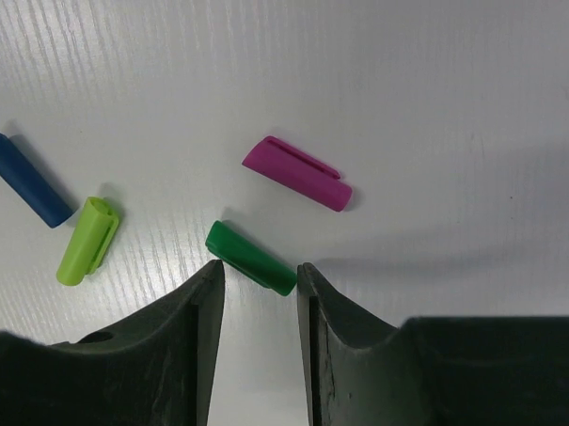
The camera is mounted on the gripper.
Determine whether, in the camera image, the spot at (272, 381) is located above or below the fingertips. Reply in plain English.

The spot at (272, 381) appears below the fingertips in the camera image.

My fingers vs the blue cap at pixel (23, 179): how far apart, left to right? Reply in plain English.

0.098m left, approximately.

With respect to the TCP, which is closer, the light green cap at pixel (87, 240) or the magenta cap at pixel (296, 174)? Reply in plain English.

Looks like the magenta cap.

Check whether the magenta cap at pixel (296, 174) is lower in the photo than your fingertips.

No.

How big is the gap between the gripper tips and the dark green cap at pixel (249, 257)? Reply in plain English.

Roughly 0.008m.

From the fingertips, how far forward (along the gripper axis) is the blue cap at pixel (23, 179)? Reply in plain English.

Close to 0.024m.

